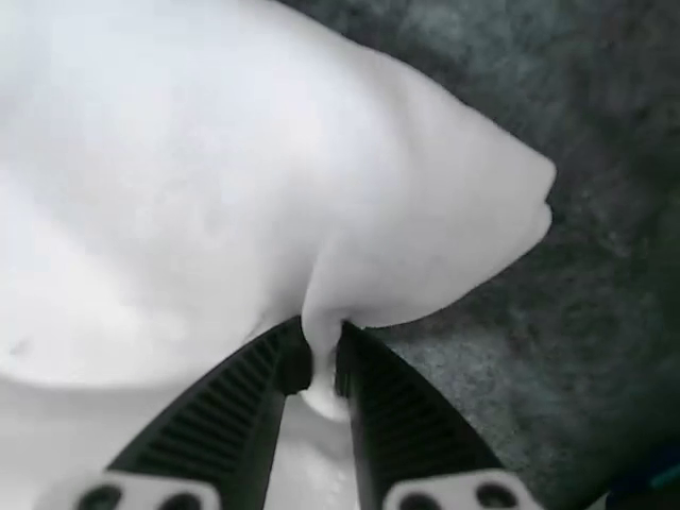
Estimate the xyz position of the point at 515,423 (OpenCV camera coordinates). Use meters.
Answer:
(0.045, 0.046, 0.131)

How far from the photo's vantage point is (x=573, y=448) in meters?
0.135

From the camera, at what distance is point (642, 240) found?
108mm

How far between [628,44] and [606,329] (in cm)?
6.5

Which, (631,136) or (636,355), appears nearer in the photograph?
(631,136)

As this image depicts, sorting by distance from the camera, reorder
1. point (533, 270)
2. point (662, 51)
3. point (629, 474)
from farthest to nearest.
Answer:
point (629, 474)
point (533, 270)
point (662, 51)

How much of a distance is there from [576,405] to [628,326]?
0.026 metres

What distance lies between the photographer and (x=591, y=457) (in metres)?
0.136

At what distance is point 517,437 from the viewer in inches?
5.23

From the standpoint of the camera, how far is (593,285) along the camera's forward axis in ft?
0.371

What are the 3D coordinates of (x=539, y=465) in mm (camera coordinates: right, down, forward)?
(54, 60, 138)

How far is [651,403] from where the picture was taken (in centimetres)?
12.8

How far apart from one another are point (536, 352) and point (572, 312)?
1.3 centimetres

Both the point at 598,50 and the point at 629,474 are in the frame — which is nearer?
the point at 598,50

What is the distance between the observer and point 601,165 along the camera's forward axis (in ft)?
0.332

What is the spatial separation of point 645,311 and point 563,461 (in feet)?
0.167

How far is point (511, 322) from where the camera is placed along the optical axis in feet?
0.387

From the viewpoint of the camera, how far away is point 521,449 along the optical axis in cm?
13.5

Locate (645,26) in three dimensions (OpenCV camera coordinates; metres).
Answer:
(0.055, -0.043, 0.090)

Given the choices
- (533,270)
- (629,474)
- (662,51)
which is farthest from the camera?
(629,474)

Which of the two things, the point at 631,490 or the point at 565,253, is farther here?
the point at 631,490

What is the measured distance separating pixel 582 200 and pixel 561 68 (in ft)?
0.093
